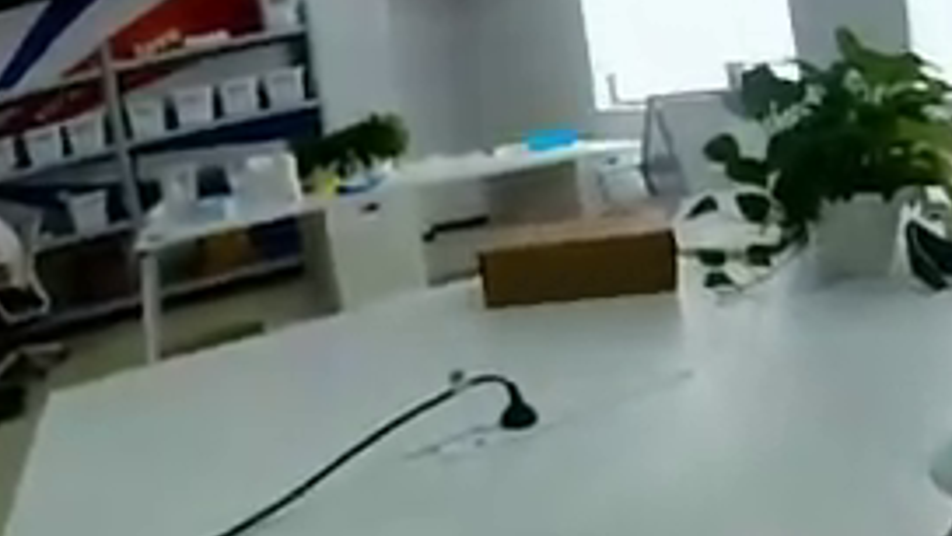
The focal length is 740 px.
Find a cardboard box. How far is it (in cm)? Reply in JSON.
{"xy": [614, 253], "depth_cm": 109.9}
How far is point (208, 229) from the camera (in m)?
3.292
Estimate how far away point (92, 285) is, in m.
5.359
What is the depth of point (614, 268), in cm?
110.4
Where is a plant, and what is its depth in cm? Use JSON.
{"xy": [372, 141], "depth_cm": 356.2}
